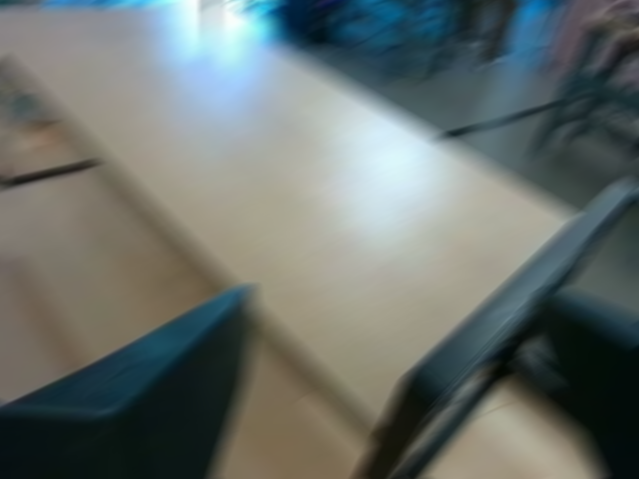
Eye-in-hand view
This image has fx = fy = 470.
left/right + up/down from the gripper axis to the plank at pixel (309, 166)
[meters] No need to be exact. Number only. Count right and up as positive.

-0.04, +0.00

